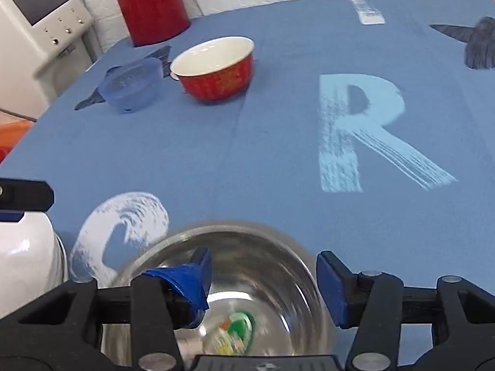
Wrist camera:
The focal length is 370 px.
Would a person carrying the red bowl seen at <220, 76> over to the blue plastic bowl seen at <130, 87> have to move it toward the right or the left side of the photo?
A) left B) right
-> A)
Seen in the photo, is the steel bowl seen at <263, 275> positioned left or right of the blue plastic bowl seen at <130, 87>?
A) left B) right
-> B)
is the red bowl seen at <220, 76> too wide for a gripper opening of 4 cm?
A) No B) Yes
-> B)
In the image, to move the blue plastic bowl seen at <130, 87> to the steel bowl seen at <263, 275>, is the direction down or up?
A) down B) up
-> A)
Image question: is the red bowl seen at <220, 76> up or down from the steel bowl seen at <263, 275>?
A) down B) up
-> B)
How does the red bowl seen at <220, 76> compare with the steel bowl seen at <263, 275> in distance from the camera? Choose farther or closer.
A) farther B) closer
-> A)
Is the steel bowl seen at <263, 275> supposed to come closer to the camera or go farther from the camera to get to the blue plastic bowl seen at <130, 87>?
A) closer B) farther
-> B)
